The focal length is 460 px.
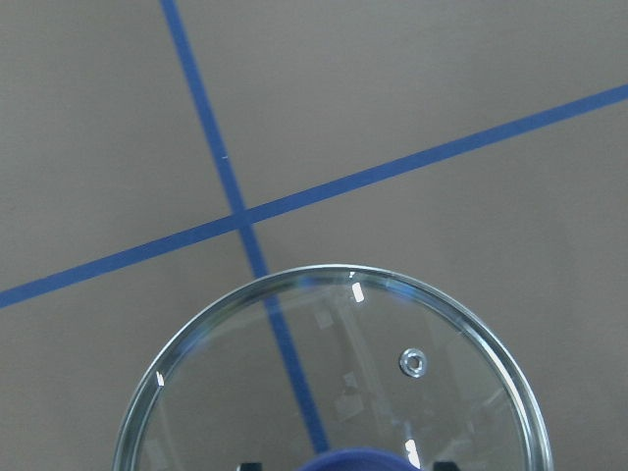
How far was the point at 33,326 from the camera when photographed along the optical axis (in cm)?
28.9

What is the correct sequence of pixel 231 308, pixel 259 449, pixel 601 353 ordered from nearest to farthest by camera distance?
pixel 231 308
pixel 259 449
pixel 601 353

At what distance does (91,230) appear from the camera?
0.972 ft

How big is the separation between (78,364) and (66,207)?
10.1cm

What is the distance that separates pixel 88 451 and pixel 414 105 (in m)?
0.305

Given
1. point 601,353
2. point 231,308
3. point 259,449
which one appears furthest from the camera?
point 601,353

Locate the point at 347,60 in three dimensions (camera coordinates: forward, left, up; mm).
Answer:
(313, -23, 122)

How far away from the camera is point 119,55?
0.310 meters

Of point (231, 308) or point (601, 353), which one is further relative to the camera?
point (601, 353)

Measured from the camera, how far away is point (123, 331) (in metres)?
0.289

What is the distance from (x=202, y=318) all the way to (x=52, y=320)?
0.471 ft

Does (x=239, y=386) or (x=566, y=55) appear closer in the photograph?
(x=239, y=386)

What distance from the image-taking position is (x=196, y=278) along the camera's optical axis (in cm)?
29.3

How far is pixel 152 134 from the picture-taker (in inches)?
11.97

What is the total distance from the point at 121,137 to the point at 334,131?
14.2 centimetres

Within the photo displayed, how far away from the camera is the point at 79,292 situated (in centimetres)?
29.1

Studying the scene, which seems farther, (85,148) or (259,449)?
(85,148)

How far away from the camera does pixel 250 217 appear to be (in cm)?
29.8

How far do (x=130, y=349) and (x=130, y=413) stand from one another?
0.095 metres

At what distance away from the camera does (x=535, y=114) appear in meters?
0.310

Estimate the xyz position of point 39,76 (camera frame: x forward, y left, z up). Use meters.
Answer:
(0.308, 0.186, 0.110)

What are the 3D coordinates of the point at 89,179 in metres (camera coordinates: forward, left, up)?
(0.300, 0.148, 0.039)

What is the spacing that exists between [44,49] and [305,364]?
275 millimetres
